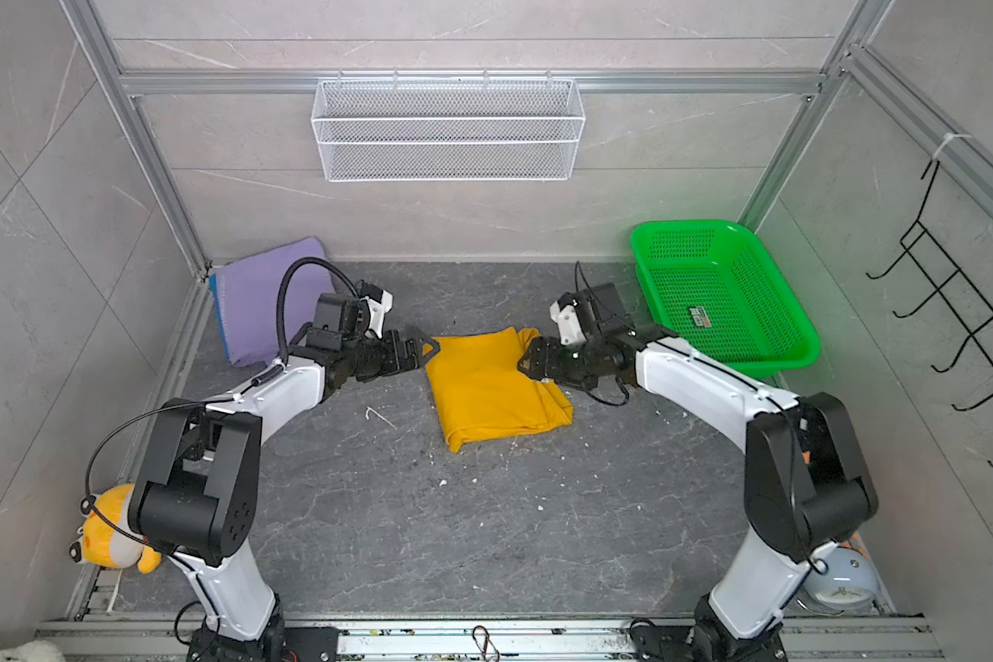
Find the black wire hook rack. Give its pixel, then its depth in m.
(988, 341), 0.696 m
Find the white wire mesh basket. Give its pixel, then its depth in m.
(359, 136), 0.900 m
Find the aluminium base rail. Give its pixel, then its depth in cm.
(373, 657), 76.2 cm
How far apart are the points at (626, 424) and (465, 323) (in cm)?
35.7
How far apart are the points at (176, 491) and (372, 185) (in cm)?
75.0
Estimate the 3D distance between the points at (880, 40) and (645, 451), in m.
0.745
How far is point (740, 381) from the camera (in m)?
0.564
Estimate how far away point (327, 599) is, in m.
0.800
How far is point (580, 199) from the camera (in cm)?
114.1
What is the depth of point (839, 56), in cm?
90.0
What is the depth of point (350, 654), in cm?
76.3
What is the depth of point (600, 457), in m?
0.943
